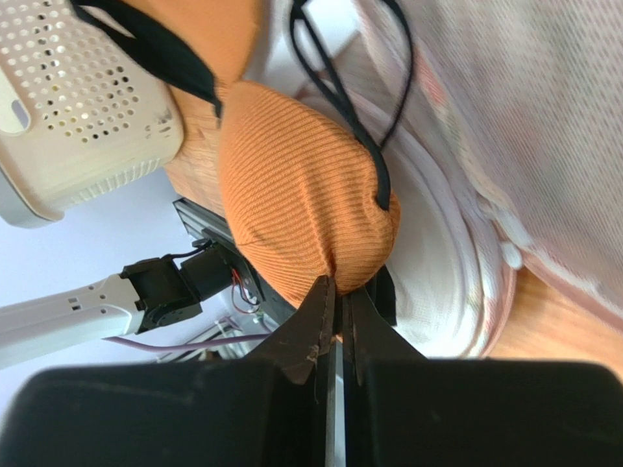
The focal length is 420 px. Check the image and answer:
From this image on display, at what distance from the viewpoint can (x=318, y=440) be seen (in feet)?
0.197

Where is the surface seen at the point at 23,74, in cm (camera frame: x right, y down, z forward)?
(-26.1, -14.4, 39.8)

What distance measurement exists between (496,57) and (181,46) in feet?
0.522

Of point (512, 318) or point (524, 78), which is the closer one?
point (524, 78)

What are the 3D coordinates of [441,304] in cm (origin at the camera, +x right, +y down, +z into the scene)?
(5.9, 3.2, 18.4)

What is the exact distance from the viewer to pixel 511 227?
15.1 cm

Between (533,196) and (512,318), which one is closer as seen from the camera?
(533,196)

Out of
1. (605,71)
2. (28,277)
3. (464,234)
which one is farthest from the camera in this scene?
(28,277)

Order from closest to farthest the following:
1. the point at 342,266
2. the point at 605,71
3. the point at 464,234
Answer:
the point at 605,71
the point at 342,266
the point at 464,234

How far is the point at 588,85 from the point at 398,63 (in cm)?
7.0

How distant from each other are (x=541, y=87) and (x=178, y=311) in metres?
0.507

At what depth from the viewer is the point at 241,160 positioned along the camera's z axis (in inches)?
6.27

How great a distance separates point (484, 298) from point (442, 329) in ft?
0.118

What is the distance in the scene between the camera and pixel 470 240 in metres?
0.161

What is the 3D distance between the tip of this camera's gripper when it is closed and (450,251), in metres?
0.051

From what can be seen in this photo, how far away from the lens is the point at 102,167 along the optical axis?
45.1 centimetres

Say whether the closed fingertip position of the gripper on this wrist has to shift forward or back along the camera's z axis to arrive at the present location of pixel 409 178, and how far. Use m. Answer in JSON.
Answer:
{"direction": "forward", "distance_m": 0.026}

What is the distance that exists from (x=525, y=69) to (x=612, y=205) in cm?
4.7

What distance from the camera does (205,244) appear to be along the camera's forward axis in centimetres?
62.2

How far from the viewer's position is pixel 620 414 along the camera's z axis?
2.9 centimetres

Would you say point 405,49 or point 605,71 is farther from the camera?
point 405,49

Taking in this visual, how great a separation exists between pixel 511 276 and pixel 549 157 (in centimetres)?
4.9

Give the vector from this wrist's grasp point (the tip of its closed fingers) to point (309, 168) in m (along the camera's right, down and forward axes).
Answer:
(-0.011, -0.038, -0.011)

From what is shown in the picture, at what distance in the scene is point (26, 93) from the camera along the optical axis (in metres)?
0.400

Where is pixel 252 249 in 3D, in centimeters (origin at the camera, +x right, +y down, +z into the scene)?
(-2.3, 0.6, 16.5)

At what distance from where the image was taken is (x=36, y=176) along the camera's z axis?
1.362ft

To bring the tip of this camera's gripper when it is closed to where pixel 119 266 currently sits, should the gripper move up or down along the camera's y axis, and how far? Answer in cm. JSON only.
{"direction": "down", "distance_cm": 4.9}
